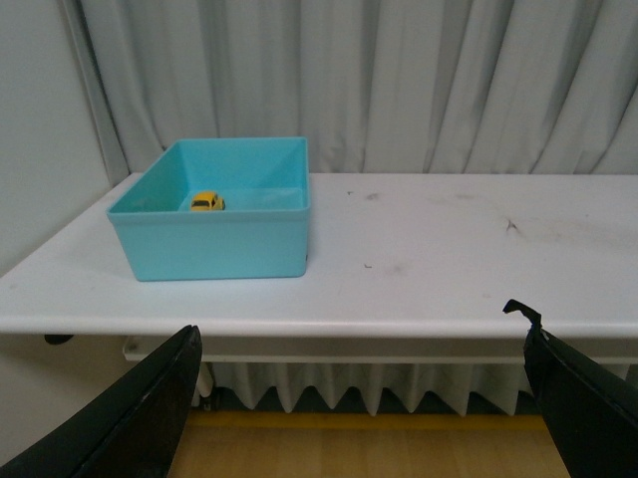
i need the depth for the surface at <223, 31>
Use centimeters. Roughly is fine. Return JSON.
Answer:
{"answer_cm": 69}
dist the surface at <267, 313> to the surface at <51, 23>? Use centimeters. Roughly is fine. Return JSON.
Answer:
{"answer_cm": 58}
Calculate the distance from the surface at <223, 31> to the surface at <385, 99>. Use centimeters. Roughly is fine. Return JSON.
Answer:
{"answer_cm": 31}
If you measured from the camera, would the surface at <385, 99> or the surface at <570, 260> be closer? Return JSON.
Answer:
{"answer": "surface at <570, 260>"}
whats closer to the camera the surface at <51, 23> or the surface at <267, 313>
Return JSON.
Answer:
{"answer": "surface at <267, 313>"}
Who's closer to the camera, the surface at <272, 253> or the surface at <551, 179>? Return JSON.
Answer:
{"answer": "surface at <272, 253>"}
